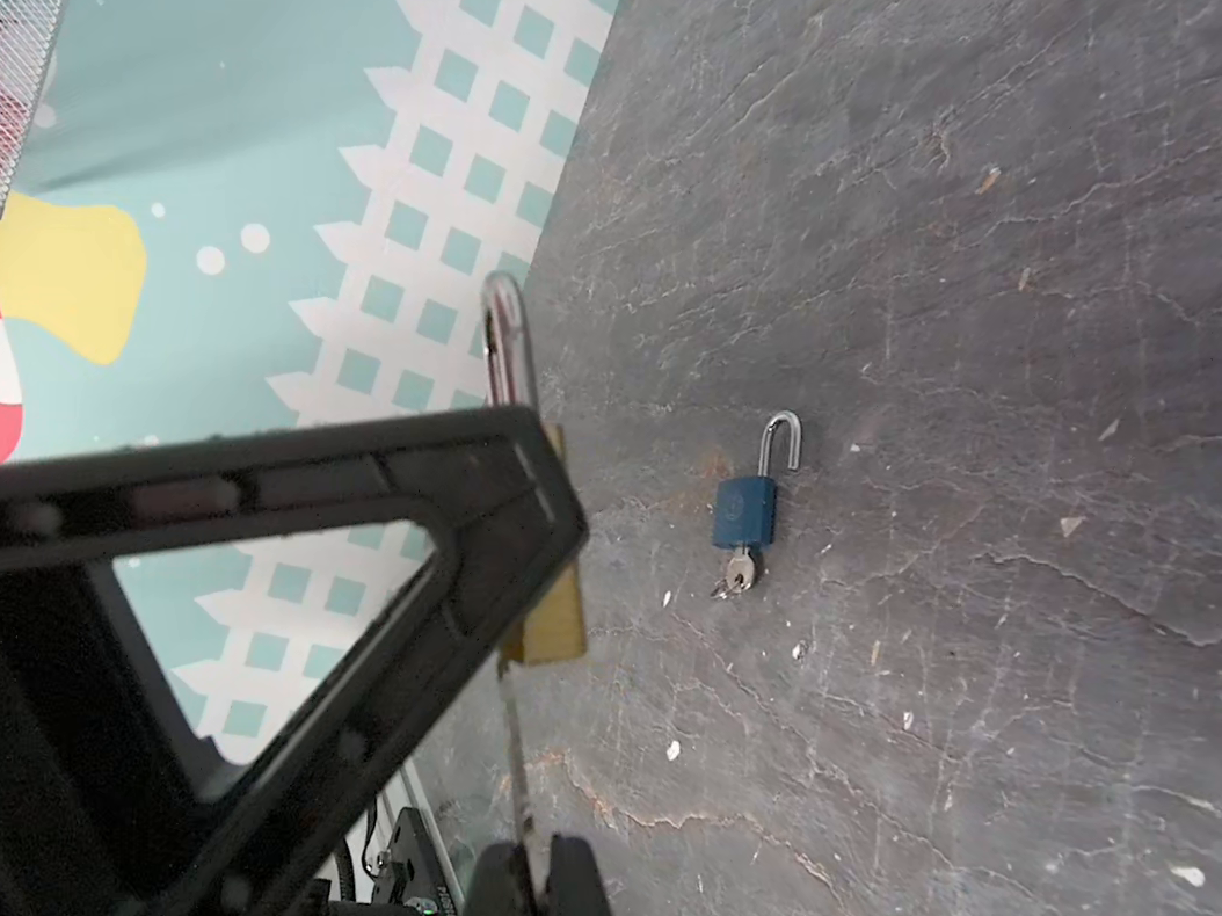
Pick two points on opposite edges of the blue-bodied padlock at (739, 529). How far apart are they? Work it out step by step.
Real span ≈ 7.4 cm
Opposite edges: (716, 596), (782, 411)
Apparent span = √((782 − 716)² + (596 − 411)²) = 196 px
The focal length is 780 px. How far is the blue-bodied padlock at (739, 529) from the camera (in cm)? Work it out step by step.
Distance = focal length × real span / apparent span = 780 × 7.4 / 196 = 29.4 cm
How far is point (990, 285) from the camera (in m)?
0.24
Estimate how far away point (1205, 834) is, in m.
0.16
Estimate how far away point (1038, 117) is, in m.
0.24
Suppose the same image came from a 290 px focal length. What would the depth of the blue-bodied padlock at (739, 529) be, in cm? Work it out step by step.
Distance = focal length × real span / apparent span = 290 × 7.4 / 196 = 10.9 cm
